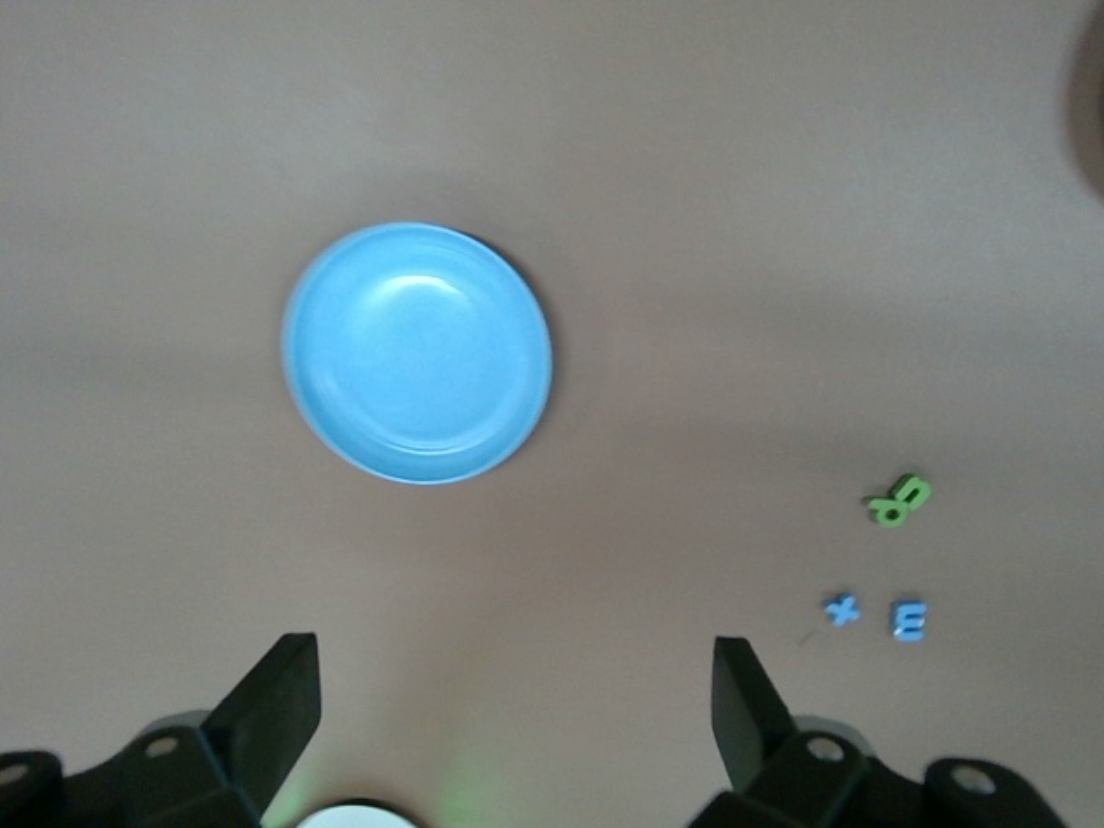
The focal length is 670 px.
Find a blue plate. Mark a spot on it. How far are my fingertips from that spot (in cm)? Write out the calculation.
Where the fingertips would meet: pixel (515, 674), depth ≈ 16.4 cm
Blue plate: pixel (420, 349), depth ≈ 51.9 cm
Forward = object depth - fingertip depth = 51.9 - 16.4 = 35.5 cm
Right of the fingertips ≈ -9.6 cm
Down from the fingertips ≈ -11.8 cm
Total distance = √(forward² + right² + down²) = √(35.5² + (-9.6)² + (-11.8)²) = 38.6 cm
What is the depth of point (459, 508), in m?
0.564
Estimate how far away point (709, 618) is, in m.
0.589
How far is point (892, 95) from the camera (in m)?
0.461
